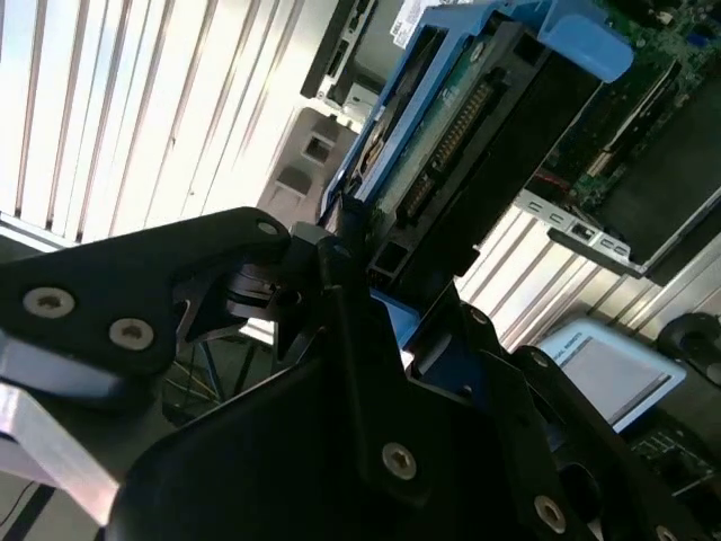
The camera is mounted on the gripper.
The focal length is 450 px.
Seen from the camera, the disk at pixel 474,125 lies at a depth of 11.2 centimeters.
Relative to the camera, point 135,361 sits at a depth of 6.7 centimeters.
distance from point 392,409 to the disk at pixel 474,125 is roughly 7.4 centimeters
Of the two, point 398,215 and point 239,441, the farther is point 398,215.
The scene depth at point 157,331 is 7.3 centimeters.
In the comparison between point 217,364 and point 392,409, the closer to the camera is point 392,409.
